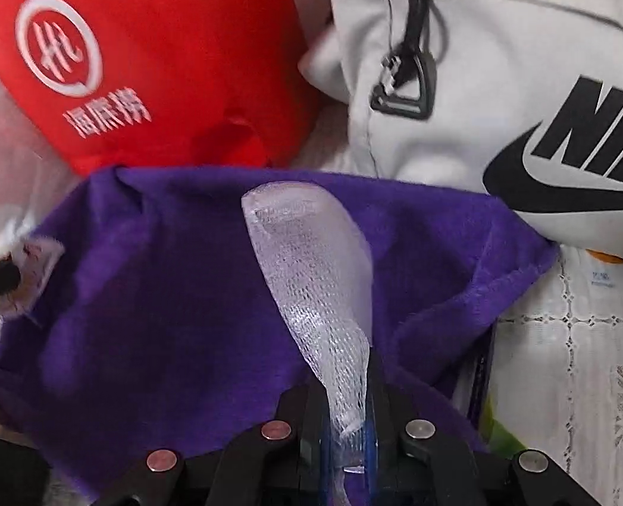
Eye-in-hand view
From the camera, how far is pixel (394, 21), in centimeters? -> Its depth is about 15.1 cm.
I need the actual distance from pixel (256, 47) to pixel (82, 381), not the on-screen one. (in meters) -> About 0.247 m apart.
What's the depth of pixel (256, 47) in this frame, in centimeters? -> Close to 19.9 cm.
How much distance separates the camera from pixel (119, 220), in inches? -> Around 11.0 in.
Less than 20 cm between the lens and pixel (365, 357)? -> yep
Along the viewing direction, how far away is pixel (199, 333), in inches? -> Roughly 8.0 in from the viewpoint.
